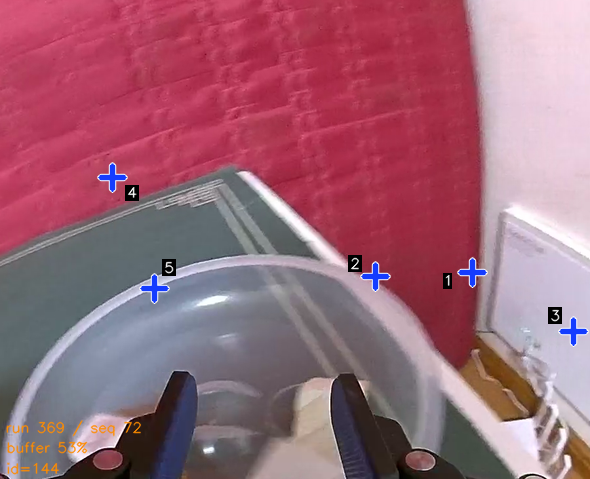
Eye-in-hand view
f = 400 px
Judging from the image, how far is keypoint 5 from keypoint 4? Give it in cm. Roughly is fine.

33 centimetres

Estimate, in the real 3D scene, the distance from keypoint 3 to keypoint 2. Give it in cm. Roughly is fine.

43 centimetres

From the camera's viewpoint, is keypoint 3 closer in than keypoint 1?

yes

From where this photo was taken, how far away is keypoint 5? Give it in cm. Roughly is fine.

26 centimetres

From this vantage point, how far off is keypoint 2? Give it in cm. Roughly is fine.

75 centimetres

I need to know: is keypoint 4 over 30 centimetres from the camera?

yes

